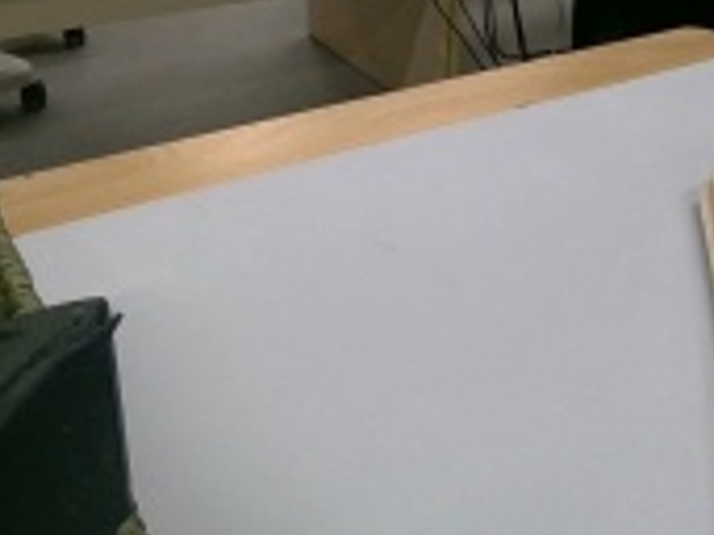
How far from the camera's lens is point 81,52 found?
7.151 feet

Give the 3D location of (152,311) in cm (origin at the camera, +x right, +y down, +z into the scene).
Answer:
(-8.7, 1.9, 40.3)

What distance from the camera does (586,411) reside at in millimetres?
348

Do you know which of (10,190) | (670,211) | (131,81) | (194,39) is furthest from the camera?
(194,39)

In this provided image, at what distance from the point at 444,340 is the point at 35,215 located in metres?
0.243

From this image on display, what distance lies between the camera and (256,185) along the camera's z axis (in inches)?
19.33

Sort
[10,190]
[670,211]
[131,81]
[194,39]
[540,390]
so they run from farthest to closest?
[194,39] → [131,81] → [10,190] → [670,211] → [540,390]

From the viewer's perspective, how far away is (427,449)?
334mm

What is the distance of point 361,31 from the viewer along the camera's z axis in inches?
81.84

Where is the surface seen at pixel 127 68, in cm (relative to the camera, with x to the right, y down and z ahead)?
(-50.7, -44.4, 209.9)

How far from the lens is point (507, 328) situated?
39.3 centimetres

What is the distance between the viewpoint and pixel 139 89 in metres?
2.018

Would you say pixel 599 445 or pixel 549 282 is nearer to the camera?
pixel 599 445

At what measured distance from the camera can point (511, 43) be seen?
6.552ft

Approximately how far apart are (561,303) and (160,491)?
192 mm

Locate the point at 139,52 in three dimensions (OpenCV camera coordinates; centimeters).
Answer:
(-50.0, -50.3, 219.0)

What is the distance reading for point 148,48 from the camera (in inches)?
86.89

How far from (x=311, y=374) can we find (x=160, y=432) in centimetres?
6.2

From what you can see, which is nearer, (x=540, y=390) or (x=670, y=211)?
(x=540, y=390)

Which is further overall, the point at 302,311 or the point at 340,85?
the point at 340,85

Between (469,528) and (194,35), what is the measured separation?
2.127m

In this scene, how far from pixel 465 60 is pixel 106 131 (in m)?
0.739

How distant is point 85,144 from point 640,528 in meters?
1.664
